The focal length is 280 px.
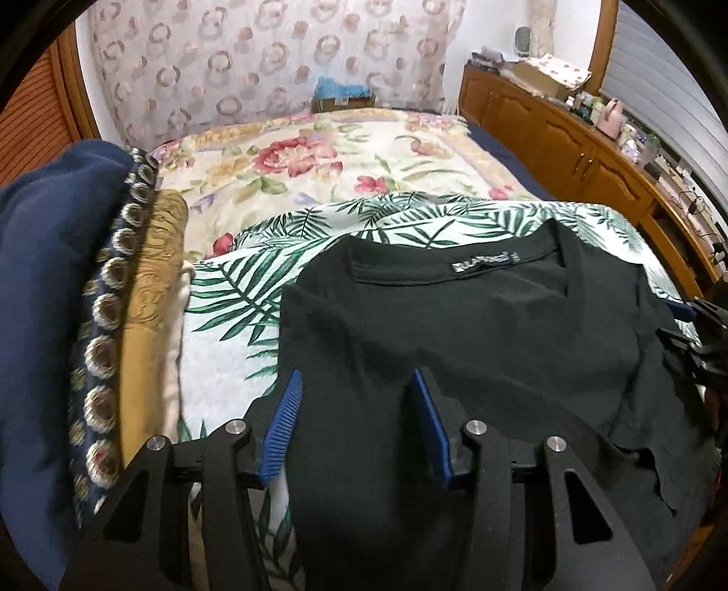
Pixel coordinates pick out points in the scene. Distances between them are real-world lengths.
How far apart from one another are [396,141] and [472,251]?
32.41 inches

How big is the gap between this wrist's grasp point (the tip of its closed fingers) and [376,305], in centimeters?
3.8

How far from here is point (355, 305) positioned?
0.139 meters

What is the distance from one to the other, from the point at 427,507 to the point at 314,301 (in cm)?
10.6

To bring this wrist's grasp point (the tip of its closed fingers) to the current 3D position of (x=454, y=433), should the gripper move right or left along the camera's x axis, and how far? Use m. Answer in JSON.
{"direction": "right", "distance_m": 0.029}

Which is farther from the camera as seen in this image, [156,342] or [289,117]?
[289,117]

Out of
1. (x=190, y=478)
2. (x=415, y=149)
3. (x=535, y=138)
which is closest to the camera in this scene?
(x=190, y=478)

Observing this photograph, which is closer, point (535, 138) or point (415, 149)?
point (415, 149)

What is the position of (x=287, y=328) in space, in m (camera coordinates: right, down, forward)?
(-0.032, 0.010, 0.128)

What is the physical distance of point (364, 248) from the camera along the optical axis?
0.163 meters

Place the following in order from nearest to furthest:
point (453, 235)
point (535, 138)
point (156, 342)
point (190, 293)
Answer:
point (156, 342) < point (190, 293) < point (453, 235) < point (535, 138)

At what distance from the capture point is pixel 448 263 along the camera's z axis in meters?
0.165

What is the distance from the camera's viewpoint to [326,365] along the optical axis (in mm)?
121

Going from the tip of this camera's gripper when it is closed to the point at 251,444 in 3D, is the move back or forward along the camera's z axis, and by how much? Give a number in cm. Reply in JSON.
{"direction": "back", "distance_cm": 6.0}

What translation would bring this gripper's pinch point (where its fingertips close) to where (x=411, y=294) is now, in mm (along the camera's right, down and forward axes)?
(29, -41, 19)

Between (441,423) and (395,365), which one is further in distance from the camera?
(395,365)

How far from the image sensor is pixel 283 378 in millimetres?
105

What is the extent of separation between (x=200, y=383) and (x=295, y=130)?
0.995m

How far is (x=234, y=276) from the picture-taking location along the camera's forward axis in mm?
166

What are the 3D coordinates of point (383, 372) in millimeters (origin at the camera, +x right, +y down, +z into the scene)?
(11, 29, 121)

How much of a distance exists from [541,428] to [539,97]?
5.499ft

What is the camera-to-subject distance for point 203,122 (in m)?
1.275

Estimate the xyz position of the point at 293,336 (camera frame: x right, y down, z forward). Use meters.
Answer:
(-0.029, 0.014, 0.126)

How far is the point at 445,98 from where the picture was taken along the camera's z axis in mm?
1512

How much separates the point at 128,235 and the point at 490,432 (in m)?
0.186

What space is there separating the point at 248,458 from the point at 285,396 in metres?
0.031

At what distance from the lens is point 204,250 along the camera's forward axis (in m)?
0.508
